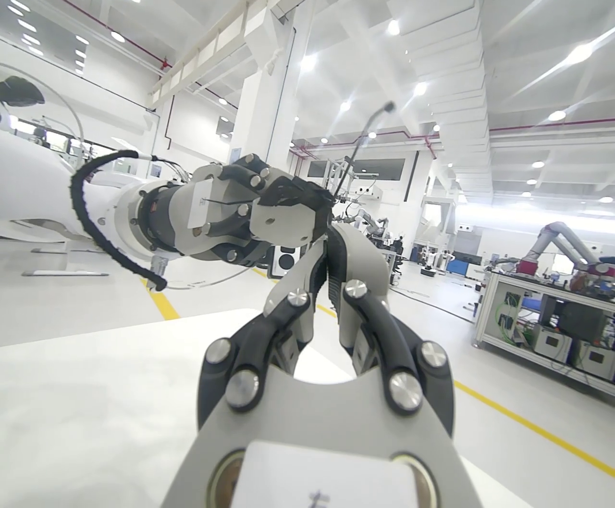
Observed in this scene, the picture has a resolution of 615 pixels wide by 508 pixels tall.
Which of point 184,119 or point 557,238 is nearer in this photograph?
point 557,238

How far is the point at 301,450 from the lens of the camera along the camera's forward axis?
0.05 meters

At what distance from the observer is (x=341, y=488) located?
1.66 inches

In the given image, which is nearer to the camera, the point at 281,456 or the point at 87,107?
the point at 281,456

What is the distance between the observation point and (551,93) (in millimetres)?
3847

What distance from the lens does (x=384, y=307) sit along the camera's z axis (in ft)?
0.27

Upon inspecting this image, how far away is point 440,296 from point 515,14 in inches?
188.12

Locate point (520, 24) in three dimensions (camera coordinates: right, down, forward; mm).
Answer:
(2886, -3161, 3152)

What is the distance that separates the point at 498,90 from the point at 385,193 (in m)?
3.20

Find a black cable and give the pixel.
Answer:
(90, 228)

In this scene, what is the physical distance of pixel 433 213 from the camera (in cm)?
622.4

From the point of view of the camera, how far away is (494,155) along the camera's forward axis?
533.2 cm

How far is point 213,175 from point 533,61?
5.64 metres

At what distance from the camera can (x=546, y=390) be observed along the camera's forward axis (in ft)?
6.25

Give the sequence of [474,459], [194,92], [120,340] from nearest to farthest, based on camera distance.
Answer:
[120,340], [474,459], [194,92]

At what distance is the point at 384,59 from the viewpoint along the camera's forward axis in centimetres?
411.8

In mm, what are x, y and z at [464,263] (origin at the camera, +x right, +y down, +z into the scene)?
(3884, 717, 5969)

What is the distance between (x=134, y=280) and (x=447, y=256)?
6.70 m
